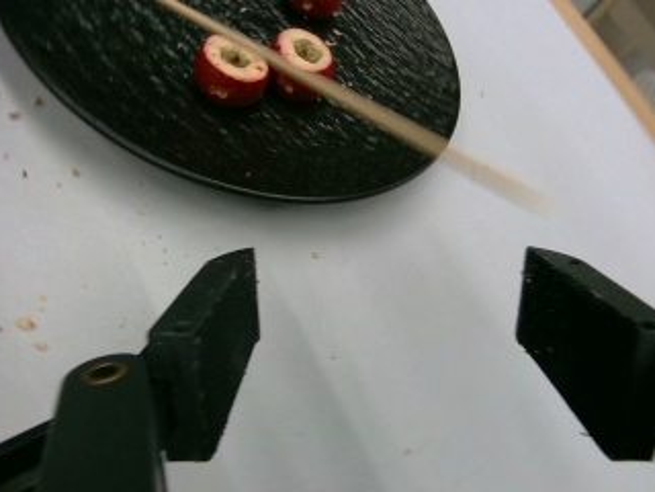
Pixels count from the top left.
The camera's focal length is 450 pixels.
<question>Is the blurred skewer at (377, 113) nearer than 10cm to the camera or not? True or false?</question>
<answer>false</answer>
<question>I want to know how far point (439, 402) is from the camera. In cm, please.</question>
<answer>17.6cm</answer>
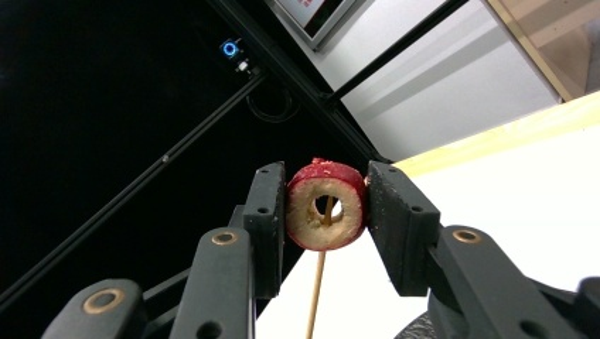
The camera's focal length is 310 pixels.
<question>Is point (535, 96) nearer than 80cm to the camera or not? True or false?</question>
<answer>false</answer>
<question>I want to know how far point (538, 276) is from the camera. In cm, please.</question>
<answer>22.3cm</answer>
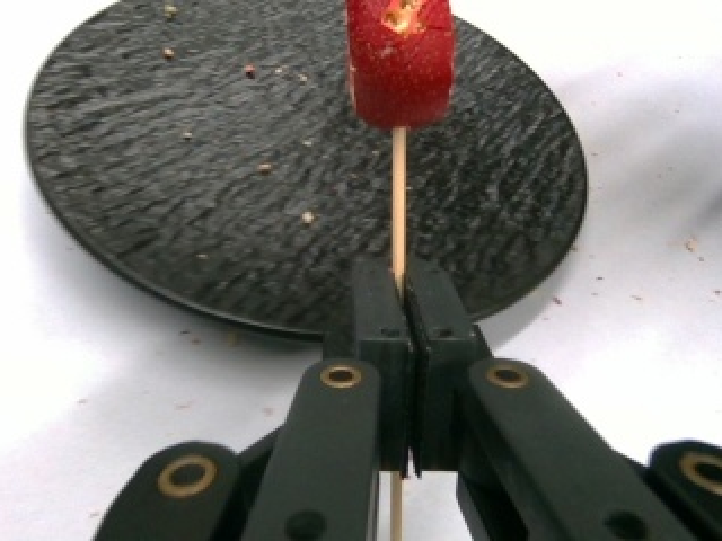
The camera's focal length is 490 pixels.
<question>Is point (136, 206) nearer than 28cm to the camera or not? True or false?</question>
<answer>true</answer>
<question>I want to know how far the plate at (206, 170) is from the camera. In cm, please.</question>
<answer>17.2cm</answer>
